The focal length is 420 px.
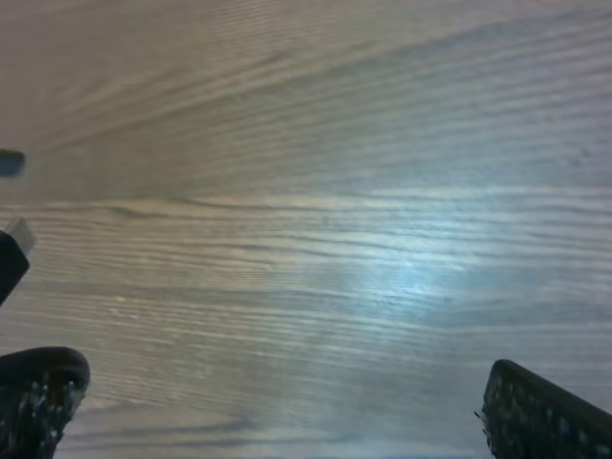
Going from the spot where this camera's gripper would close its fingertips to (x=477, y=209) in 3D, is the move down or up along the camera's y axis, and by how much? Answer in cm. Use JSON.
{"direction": "up", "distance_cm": 4.7}

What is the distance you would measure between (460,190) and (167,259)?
0.226 metres

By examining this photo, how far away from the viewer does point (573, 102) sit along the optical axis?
0.272 meters

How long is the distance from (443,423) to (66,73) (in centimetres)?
44.4

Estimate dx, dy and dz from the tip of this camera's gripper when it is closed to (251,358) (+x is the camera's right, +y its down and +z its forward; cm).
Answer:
(-3.5, 5.9, 20.2)

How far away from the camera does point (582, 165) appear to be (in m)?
0.264

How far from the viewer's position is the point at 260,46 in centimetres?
34.1

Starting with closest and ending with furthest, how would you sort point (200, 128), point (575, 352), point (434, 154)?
point (575, 352)
point (434, 154)
point (200, 128)

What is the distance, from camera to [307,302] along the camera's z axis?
293mm

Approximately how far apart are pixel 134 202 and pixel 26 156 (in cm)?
14.3

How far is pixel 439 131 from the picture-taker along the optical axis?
291mm

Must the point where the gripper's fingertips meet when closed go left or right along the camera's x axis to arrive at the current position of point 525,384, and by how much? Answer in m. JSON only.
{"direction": "right", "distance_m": 0.048}

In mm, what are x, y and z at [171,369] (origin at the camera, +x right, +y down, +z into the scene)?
(-103, 107, 312)

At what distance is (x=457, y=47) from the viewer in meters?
0.298

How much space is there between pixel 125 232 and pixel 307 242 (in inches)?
6.32

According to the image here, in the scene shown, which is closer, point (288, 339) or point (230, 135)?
point (288, 339)

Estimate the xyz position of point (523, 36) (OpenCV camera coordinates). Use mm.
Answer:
(149, -132, 288)

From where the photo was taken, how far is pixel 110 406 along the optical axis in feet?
1.050

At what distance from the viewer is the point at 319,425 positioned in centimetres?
27.7

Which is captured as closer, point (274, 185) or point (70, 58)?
point (274, 185)

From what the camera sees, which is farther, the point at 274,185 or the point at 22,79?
the point at 22,79

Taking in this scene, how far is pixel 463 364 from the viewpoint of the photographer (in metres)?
0.261

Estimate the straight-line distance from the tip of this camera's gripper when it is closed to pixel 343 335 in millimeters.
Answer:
194

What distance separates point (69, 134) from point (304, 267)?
265mm

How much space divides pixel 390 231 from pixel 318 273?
0.058 meters

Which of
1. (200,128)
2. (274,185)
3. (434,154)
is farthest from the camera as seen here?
(200,128)

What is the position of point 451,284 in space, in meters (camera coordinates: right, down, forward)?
(0.094, 0.036, 0.271)
